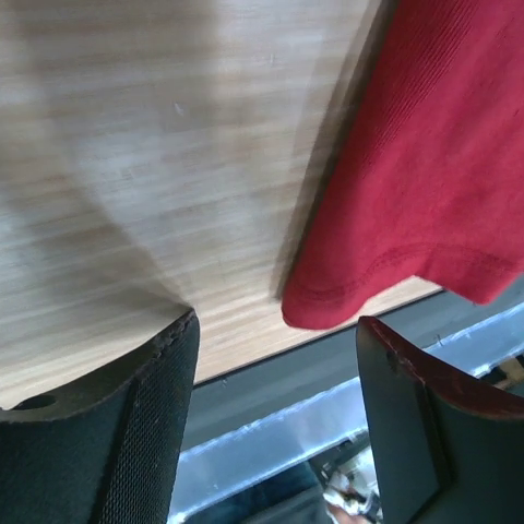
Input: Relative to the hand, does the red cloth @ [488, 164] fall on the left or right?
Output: right
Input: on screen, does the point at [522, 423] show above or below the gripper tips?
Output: below
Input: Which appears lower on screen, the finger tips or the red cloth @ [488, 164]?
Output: the finger tips
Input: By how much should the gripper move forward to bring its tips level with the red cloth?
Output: approx. 0.024 m
